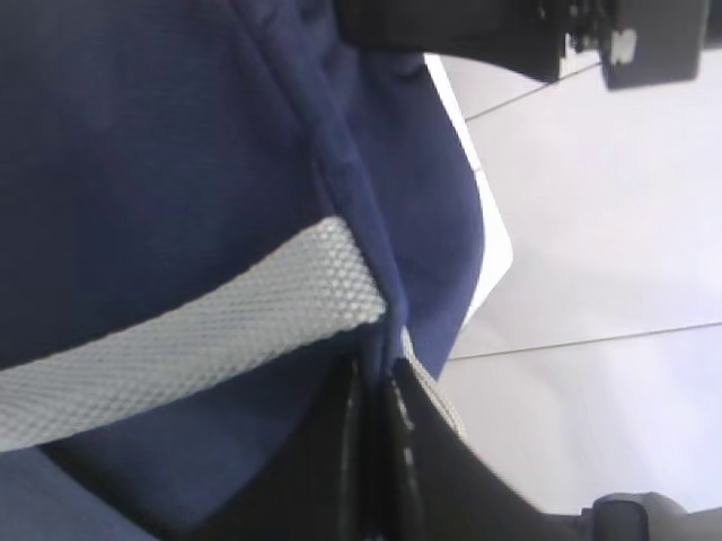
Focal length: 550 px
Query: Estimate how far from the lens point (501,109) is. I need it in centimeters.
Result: 74.8 centimeters
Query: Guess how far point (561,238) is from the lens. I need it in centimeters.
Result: 73.7 centimeters
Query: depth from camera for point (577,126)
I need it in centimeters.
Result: 70.3 centimeters
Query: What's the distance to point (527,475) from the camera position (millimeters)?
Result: 828 millimeters
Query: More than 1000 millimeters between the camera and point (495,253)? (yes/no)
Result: no
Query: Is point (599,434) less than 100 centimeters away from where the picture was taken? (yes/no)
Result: yes
